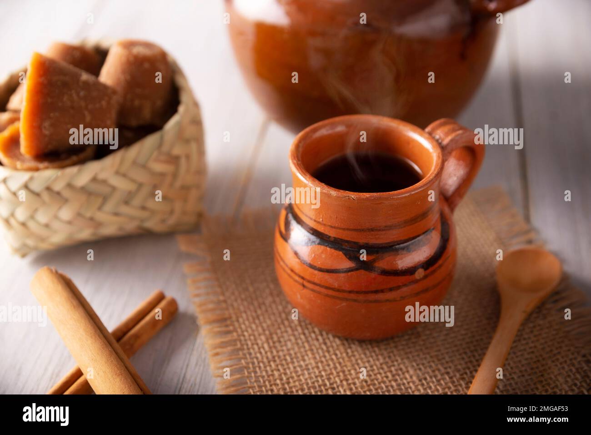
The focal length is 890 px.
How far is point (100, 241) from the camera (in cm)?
50.9
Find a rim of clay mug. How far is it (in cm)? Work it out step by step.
Pixel: (380, 122)
Opposite edges: (289, 153), (441, 154)
Apparent span = sqrt((441 - 289)^2 + (154 - 153)^2) = 152 px
True span: about 7.2 cm
Distance from the camera = focal length * true span / apparent span = 890 * 7.2 / 152 = 42.2 cm
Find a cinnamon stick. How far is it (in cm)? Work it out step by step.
Pixel: (86, 335)
Opposite edges: (39, 271), (129, 393)
Apparent span = sqrt((129 - 39)^2 + (393 - 271)^2) = 152 px
True span: about 7.1 cm
Distance from the camera = focal length * true span / apparent span = 890 * 7.1 / 152 = 41.6 cm
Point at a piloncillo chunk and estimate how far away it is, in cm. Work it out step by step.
Pixel: (62, 106)
Opposite edges: (21, 132), (100, 82)
Apparent span = sqrt((100 - 21)^2 + (132 - 82)^2) = 93 px
True span: about 4.8 cm
Distance from the camera = focal length * true span / apparent span = 890 * 4.8 / 93 = 45.9 cm
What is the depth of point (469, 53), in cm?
49.9
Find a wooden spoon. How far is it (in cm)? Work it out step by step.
Pixel: (515, 305)
Opposite edges: (478, 393), (540, 248)
Apparent span = sqrt((540 - 478)^2 + (393 - 248)^2) = 158 px
True span: about 8.1 cm
Distance from the camera = focal length * true span / apparent span = 890 * 8.1 / 158 = 45.6 cm
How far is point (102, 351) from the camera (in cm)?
41.0
